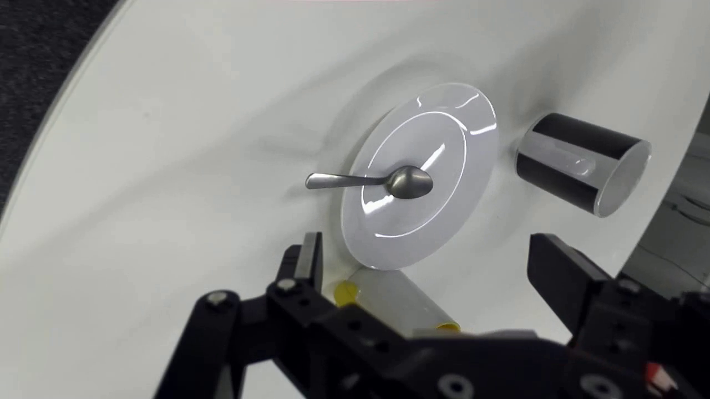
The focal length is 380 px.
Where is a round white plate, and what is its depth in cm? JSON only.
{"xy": [435, 134], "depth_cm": 34.8}
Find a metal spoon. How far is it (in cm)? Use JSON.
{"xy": [407, 183], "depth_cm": 34.6}
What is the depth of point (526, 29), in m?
0.357
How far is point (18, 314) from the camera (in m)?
0.229
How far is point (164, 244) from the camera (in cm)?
25.8
